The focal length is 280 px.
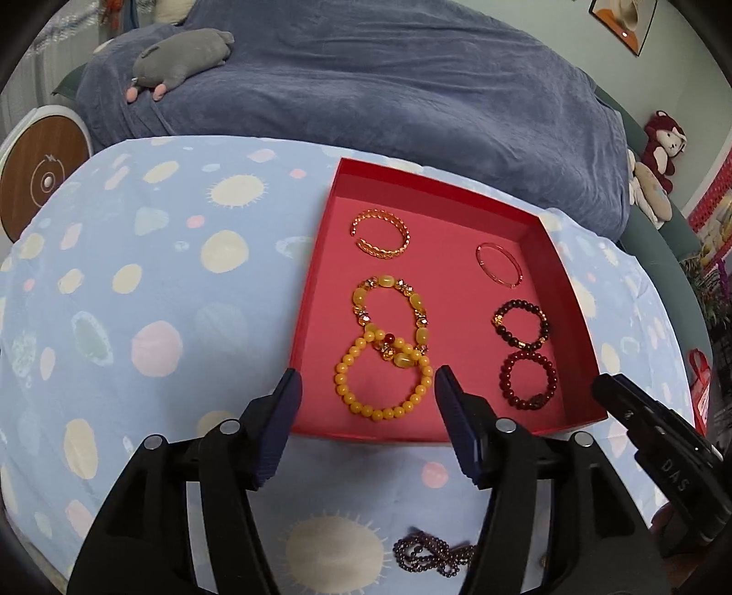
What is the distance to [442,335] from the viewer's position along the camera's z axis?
8.66 inches

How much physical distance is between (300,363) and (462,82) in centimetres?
114.1

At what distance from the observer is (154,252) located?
0.20 meters

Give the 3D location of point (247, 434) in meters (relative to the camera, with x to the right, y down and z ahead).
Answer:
(-0.037, 0.042, 0.074)

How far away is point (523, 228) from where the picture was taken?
0.983 feet

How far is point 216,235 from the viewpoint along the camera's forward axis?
0.751 feet

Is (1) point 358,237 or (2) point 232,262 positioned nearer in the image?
(2) point 232,262

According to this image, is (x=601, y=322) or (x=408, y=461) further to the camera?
(x=601, y=322)

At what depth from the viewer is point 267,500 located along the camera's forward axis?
129 millimetres

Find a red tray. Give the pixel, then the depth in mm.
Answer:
(411, 432), 171 mm

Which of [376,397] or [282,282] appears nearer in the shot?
[376,397]

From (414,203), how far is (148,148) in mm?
419

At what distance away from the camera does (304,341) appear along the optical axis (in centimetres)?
18.7

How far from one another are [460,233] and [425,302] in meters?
0.12

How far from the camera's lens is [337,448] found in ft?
0.52

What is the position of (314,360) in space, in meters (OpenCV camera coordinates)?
(-0.036, 0.042, 0.186)

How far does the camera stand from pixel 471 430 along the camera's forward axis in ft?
0.25

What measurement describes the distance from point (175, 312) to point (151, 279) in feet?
0.15

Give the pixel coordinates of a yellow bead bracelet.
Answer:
(341,379)

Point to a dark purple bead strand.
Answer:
(429,553)
